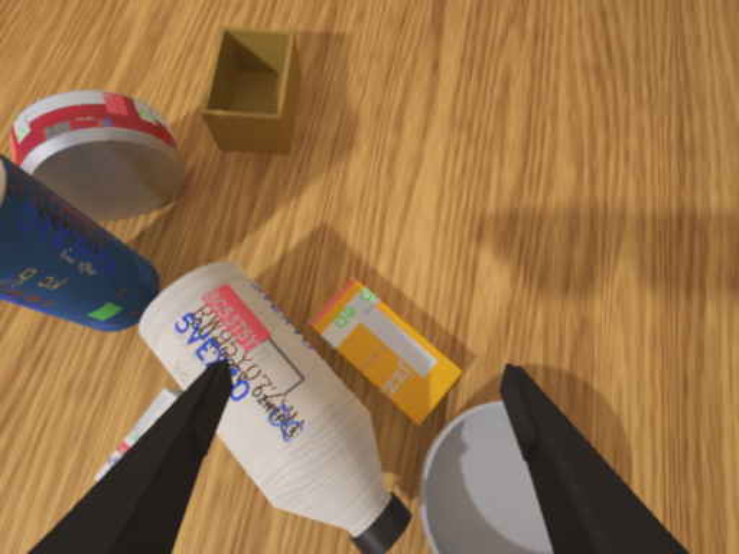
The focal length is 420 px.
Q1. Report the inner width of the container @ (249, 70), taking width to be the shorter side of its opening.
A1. Approx. 5 centimetres.

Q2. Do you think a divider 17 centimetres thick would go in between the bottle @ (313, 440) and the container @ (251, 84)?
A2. Nope.

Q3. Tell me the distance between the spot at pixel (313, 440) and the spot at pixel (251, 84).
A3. Approx. 27 centimetres.

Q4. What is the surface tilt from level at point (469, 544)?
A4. Approx. 0 deg.

